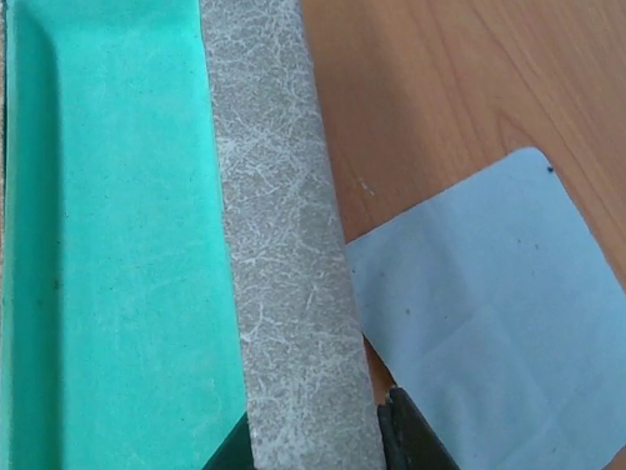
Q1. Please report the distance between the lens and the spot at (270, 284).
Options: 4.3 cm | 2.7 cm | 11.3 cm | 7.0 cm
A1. 7.0 cm

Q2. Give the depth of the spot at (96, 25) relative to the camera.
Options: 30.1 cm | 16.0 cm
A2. 16.0 cm

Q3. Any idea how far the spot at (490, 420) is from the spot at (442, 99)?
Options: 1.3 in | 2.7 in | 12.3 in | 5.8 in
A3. 5.8 in

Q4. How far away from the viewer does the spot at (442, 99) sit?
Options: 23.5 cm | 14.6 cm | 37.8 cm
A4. 23.5 cm

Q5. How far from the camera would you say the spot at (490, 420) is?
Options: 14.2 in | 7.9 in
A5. 7.9 in

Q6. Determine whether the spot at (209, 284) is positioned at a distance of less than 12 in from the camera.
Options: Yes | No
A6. Yes

